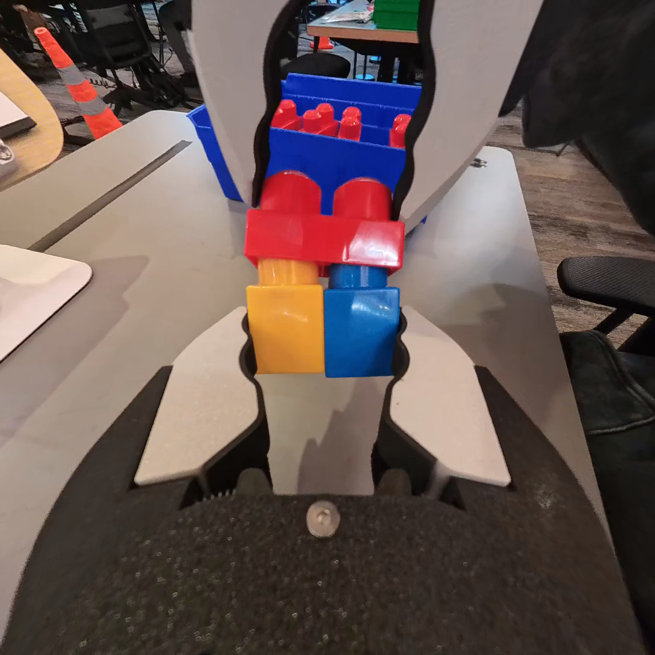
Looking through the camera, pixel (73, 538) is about 50 mm away.
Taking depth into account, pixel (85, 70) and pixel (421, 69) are 3335 mm apart.
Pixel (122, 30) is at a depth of 2011 mm.
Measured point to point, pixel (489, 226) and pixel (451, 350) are 354 mm apart.
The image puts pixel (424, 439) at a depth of 67 mm.
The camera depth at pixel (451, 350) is 96 mm.
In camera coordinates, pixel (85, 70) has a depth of 2651 mm.
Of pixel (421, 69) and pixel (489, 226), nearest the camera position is pixel (489, 226).
